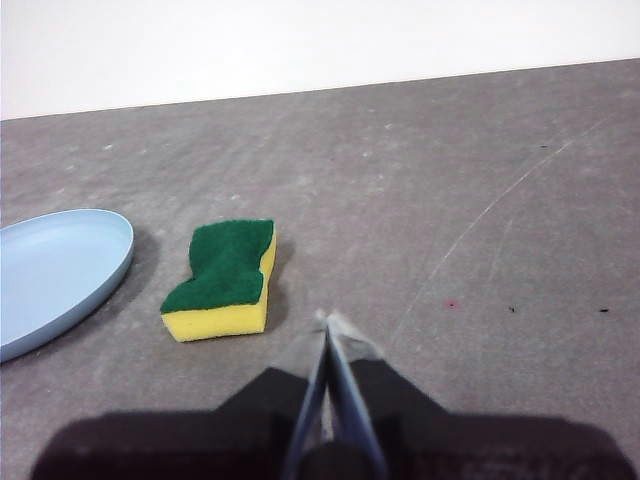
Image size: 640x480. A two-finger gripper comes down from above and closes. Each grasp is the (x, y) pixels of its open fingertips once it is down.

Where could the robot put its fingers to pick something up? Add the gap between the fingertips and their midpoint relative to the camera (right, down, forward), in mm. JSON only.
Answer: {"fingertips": [[184, 278], [282, 284]], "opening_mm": 83, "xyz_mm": [-74, 33, 345]}

